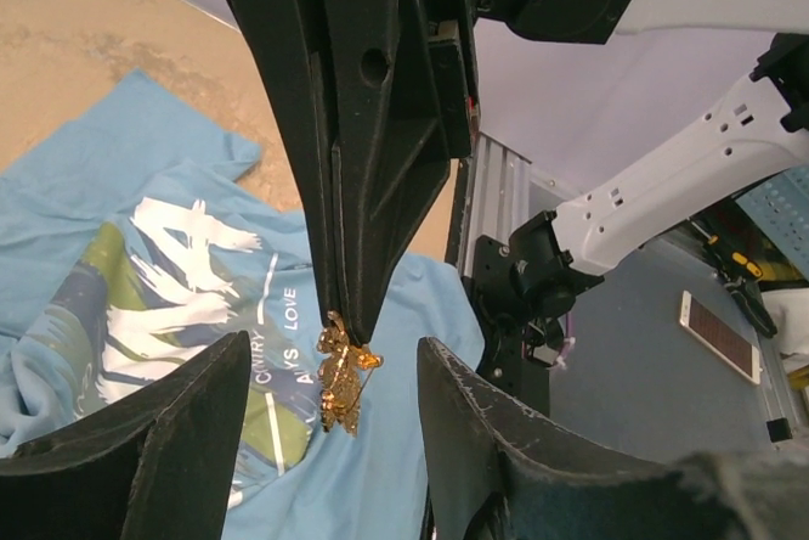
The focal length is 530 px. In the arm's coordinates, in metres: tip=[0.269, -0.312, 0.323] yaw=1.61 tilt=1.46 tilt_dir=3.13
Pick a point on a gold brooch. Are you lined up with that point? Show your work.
Gold brooch: pixel (350, 358)
Going straight down, the gripper lands at: (323, 355)
Offset right in the picture ≈ 0.008 m
Offset up in the picture ≈ 0.001 m
Picture right, in the arm's axes = (cos(yaw), sin(yaw)) = (cos(1.61), sin(1.61)) = (-0.039, 0.999)
Picture up, in the arm's axes = (-sin(yaw), cos(yaw)) = (-0.999, -0.039)
Move = offset right × picture right + offset up × picture up = 0.008 × (-0.039, 0.999) + 0.001 × (-0.999, -0.039) = (-0.001, 0.008) m
New position = tip + move = (0.269, -0.312) + (-0.001, 0.008) = (0.268, -0.304) m
Length of the move = √((-0.001)² + 0.008²) = 0.008 m
Lined up (within 0.02 m)? 0.008 < 0.02, so yes
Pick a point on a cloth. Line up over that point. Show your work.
Cloth: pixel (114, 258)
Going straight down, the gripper lands at: (323, 355)
Offset right in the picture ≈ -0.091 m
Offset up in the picture ≈ 0.179 m
Picture right, in the arm's axes = (cos(yaw), sin(yaw)) = (cos(1.61), sin(1.61)) = (-0.039, 0.999)
Picture up, in the arm's axes = (-sin(yaw), cos(yaw)) = (-0.999, -0.039)
Move = offset right × picture right + offset up × picture up = -0.091 × (-0.039, 0.999) + 0.179 × (-0.999, -0.039) = (-0.175, -0.098) m
New position = tip + move = (0.269, -0.312) + (-0.175, -0.098) = (0.094, -0.410) m
Length of the move = √((-0.175)² + (-0.098)²) = 0.201 m
Lined up already (within 0.02 m)? 0.201 ≥ 0.02, so no
